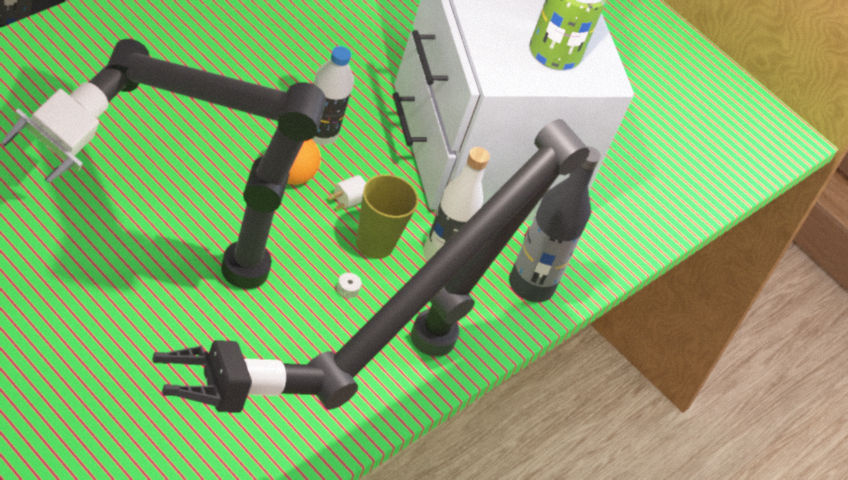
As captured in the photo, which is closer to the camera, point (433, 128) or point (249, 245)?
point (249, 245)

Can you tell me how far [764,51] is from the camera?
3.095 meters

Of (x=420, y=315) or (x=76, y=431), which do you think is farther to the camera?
(x=420, y=315)

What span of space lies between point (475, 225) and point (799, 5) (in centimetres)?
98.8

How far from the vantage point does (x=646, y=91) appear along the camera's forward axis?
3045 mm

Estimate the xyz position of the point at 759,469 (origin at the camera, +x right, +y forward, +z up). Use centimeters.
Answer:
(70.4, 362.5, -48.2)

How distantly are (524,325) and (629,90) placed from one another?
0.390 m

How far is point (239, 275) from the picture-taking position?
8.286 feet

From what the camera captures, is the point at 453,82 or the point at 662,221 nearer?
the point at 453,82

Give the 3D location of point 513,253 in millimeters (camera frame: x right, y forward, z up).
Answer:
(141, 2723, -21)

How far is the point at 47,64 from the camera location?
9.017 feet

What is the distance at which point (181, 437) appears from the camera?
2.361 metres

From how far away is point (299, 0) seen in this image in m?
2.984

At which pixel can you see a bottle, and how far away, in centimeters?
[458,202], 256.0 centimeters

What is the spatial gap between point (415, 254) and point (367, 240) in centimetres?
9.4

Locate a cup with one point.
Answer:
[384, 214]

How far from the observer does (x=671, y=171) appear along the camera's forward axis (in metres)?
2.929

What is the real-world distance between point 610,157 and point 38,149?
94.6 centimetres

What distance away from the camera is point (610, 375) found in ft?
12.117
